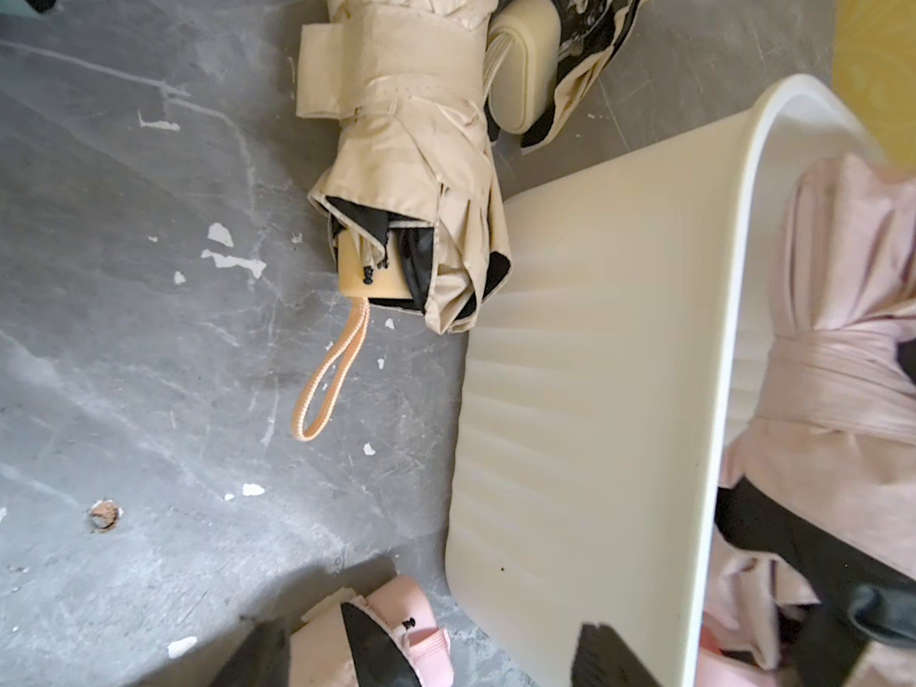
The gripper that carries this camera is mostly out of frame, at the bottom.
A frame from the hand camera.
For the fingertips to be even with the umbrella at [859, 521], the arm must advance 57 mm.
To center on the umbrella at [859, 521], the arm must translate right.
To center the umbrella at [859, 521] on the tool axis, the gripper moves 133 mm right and 24 mm down.
